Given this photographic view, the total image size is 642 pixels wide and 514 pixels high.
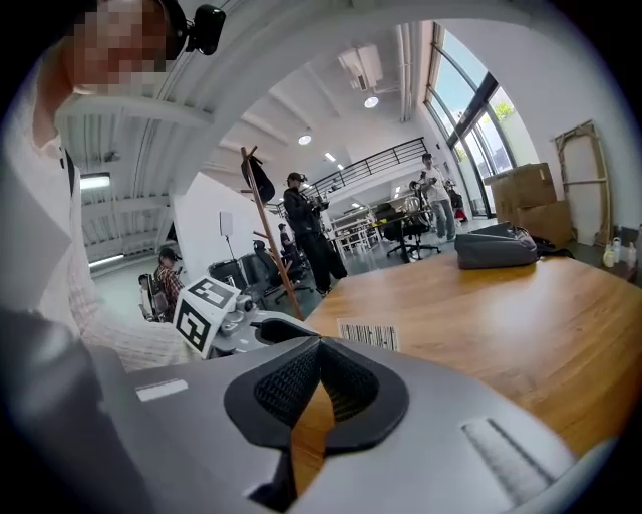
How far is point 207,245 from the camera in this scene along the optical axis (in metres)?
2.399

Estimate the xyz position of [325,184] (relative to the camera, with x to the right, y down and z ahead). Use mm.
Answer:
(187, -3402, 6425)

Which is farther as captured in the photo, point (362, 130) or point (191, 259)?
point (362, 130)

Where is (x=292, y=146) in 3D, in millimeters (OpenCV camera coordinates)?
(-1204, -4720, 5387)

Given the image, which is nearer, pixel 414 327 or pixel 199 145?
pixel 414 327

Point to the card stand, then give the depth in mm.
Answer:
[366,333], 193 mm

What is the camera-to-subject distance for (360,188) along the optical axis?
19.200 ft

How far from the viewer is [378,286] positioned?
2.122 feet

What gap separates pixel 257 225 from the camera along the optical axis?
4109mm

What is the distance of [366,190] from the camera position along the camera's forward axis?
19.207 feet

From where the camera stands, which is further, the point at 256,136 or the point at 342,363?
the point at 256,136

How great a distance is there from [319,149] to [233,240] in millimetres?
5351

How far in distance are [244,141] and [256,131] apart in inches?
22.71

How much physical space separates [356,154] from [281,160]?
126.81 inches

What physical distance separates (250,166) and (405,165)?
646.6 cm

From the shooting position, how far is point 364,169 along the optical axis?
5687 mm

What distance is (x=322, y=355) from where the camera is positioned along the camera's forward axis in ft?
0.312

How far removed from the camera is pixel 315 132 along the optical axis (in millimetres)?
5146
